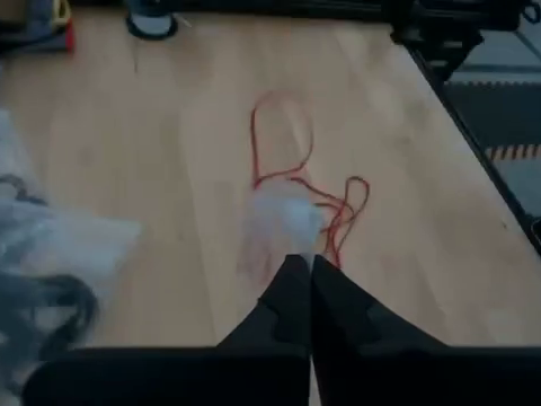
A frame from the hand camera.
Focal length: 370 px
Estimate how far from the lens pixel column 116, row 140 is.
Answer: Roughly 0.379 metres from the viewpoint.
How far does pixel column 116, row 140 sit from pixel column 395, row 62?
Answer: The distance is about 0.424 metres.
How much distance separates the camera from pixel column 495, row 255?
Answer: I'd estimate 0.398 metres.
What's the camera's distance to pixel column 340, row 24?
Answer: Somewhere near 0.586 metres.
